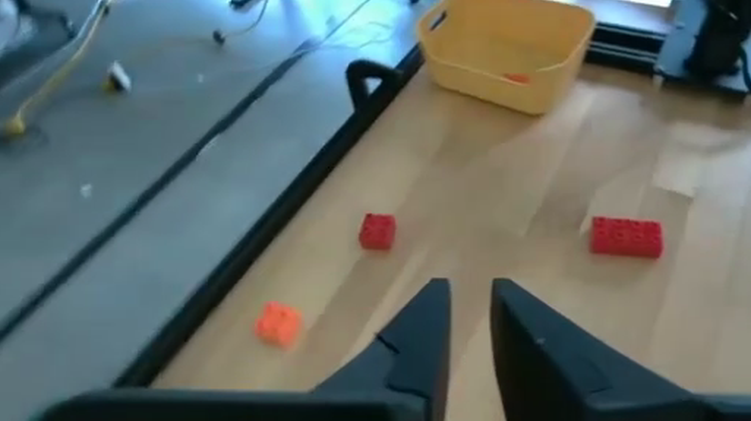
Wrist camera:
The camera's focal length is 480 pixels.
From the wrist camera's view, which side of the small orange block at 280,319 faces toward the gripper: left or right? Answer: right
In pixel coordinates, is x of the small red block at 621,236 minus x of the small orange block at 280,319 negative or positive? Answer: positive
